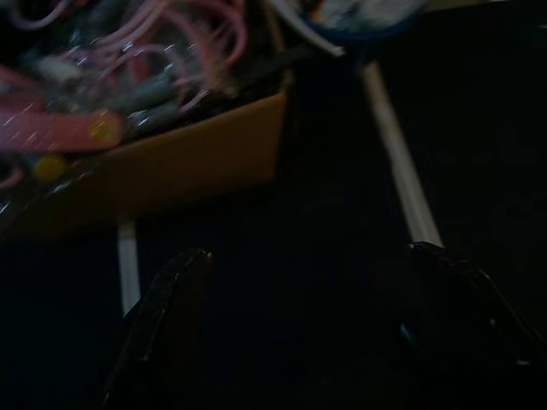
Between pixel (148, 360) and pixel (189, 262), which is at greater depth? Answer: pixel (189, 262)
In three-dimensional space, how far apart are pixel (189, 262) and pixel (422, 247)? Answer: 7.2 cm
What's the range from the camera to pixel (422, 247)? Answer: 11.1 cm
If I drew a straight line from pixel (148, 360) to pixel (466, 273), how long would it be? Answer: 7.4 cm
Distance of pixel (466, 273) from the lens? Answer: 8.5 cm
